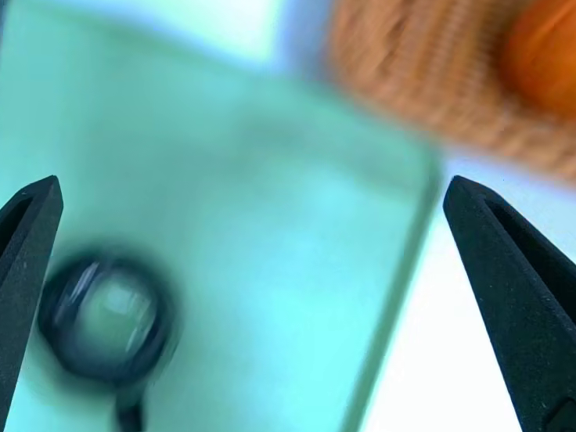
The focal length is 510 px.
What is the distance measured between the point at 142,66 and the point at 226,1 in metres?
0.065

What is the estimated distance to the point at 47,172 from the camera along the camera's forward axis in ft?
0.907

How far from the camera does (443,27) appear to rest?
309 millimetres

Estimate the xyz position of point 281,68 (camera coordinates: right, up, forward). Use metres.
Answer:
(-0.005, 0.087, 0.303)

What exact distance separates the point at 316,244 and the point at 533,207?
0.125 m

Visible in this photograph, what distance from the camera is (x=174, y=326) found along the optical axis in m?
0.275

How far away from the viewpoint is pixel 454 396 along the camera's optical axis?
0.956 ft

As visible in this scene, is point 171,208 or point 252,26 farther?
point 252,26

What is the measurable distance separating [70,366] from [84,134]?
0.132 metres

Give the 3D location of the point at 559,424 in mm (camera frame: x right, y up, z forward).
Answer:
(41, -32, 84)

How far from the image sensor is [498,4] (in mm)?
315

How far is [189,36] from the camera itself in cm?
30.0

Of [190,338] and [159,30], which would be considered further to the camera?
[159,30]

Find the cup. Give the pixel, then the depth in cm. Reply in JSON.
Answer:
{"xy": [106, 318], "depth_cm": 27.0}

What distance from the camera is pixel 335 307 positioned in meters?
0.288

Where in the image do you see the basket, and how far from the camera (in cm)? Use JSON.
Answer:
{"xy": [408, 70], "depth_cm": 30.2}

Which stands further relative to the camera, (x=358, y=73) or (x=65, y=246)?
(x=65, y=246)

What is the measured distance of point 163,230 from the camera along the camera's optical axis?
28.1cm

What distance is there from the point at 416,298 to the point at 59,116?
0.229 meters

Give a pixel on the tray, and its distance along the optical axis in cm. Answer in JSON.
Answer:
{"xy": [251, 127], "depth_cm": 29.5}
